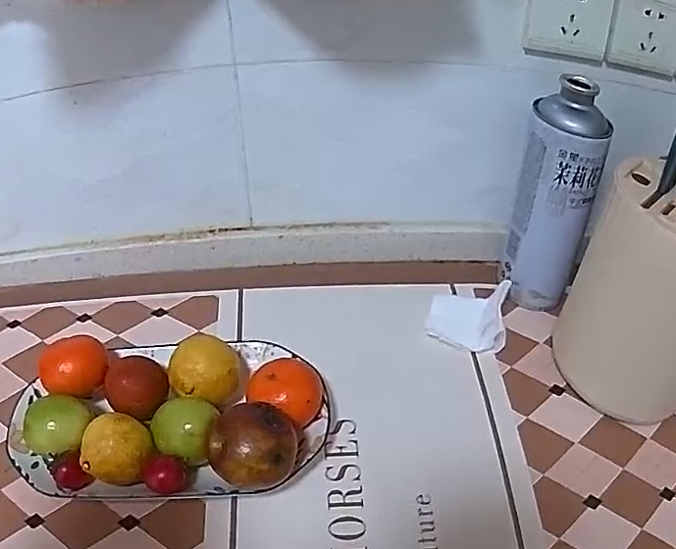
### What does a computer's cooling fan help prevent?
It helps prevent the computer's parts from overheating.

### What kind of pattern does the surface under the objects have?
It has a brown and pale pink checkered pattern with small dark diamonds, plus a plain pale panel with lettering on it.

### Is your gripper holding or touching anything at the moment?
No gripper is visible in the photo, and nothing can be seen being held or touched.

### From where the camera stands, is the crumpled tissue at 470,319 or the cream utensil holder at 651,307 closer?
The cream utensil holder is closest.

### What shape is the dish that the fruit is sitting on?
It's a long oval with rounded ends.

